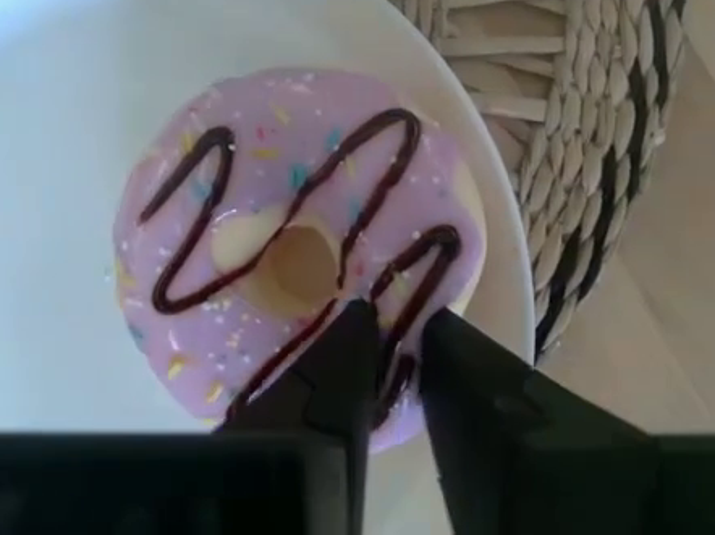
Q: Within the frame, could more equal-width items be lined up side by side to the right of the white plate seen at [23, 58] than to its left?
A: yes
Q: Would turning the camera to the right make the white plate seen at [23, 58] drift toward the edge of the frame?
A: yes
